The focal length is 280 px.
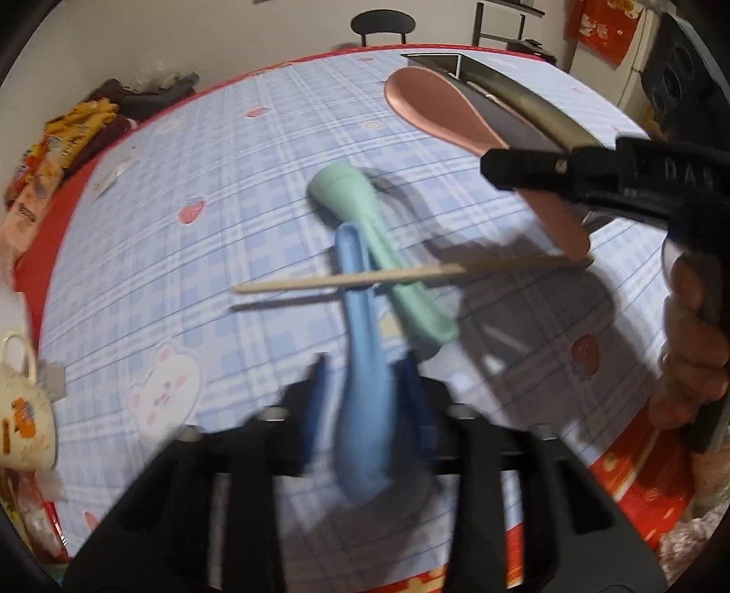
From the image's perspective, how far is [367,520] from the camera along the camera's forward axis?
0.10 metres

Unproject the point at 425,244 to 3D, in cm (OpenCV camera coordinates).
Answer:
(3.6, -2.8, 16.0)

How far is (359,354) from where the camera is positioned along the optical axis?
126 millimetres

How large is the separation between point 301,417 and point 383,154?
195 mm

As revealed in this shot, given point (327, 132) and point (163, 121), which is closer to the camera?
point (327, 132)

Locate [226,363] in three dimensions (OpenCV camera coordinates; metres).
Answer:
(-0.072, 0.037, 0.132)

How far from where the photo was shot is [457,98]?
0.404 ft

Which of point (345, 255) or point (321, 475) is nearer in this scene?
point (321, 475)

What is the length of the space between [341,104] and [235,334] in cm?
25.3

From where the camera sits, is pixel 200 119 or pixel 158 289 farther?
pixel 200 119

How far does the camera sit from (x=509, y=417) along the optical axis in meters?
0.11

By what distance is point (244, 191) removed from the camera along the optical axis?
191 millimetres

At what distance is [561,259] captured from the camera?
0.14 meters

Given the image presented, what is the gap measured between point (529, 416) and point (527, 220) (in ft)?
0.42

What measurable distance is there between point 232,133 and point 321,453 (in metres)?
0.30

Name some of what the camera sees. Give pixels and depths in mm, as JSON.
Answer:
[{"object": "wooden chopstick", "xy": [320, 284], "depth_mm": 139}, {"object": "green spoon", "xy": [359, 200], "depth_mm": 158}, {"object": "blue spoon", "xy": [359, 329], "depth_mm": 131}]

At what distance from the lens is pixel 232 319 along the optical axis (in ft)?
0.47

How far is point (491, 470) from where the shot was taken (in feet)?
0.17
